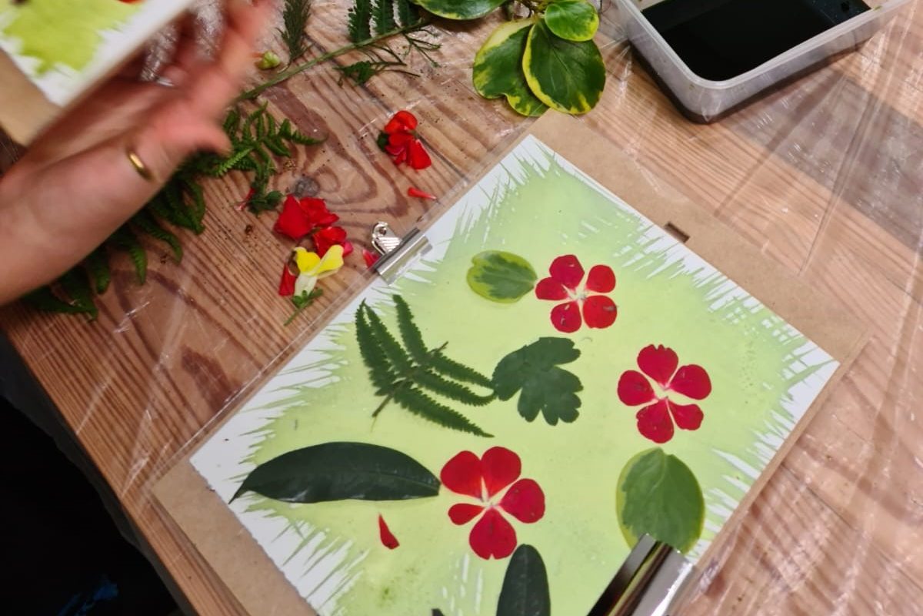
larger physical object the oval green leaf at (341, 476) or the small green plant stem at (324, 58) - the small green plant stem
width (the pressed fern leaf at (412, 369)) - 4.2 centimeters
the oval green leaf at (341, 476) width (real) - 2.3 centimeters
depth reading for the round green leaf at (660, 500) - 36.8 centimeters
